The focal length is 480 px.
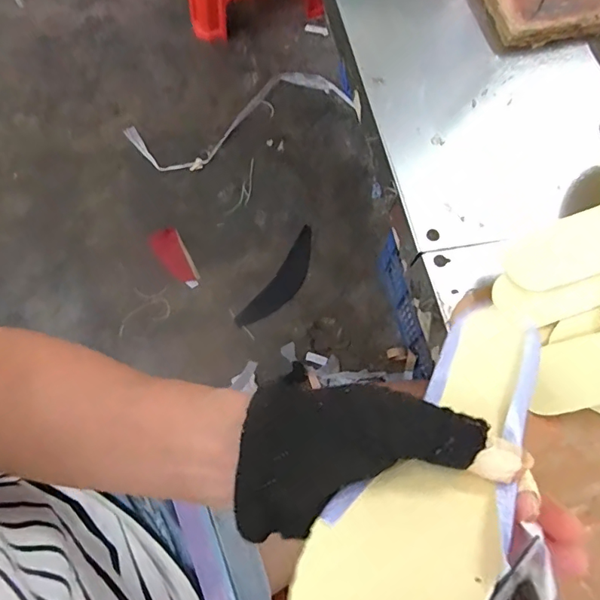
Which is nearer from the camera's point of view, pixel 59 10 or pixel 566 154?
pixel 566 154

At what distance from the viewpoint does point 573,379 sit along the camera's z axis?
12.26 inches

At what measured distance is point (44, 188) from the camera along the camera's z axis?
48.17 inches

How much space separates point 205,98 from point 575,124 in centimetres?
110.9

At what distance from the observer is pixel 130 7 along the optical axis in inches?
56.35

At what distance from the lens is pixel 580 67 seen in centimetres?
43.0

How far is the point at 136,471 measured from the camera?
0.770ft

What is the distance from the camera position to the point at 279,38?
4.659ft

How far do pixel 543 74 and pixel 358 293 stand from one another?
71.9 centimetres

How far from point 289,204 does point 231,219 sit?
152mm

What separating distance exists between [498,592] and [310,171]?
1.15 m

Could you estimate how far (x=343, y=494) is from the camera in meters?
0.21

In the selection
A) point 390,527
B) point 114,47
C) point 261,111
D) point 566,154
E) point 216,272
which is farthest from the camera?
point 114,47

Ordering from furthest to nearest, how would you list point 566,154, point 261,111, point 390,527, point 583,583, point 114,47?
point 114,47, point 261,111, point 566,154, point 583,583, point 390,527

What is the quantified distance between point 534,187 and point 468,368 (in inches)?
8.56

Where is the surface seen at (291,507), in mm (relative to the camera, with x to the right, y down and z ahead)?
(-4, 84, 195)

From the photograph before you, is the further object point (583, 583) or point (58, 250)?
point (58, 250)

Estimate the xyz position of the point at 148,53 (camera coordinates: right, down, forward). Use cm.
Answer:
(-44.1, -71.8, 140.0)

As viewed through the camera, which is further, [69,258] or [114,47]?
[114,47]

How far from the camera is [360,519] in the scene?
0.648ft

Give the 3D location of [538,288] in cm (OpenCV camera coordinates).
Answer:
(16.4, -0.8, 33.0)

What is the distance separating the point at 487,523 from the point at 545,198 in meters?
0.29

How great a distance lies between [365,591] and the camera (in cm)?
17.8
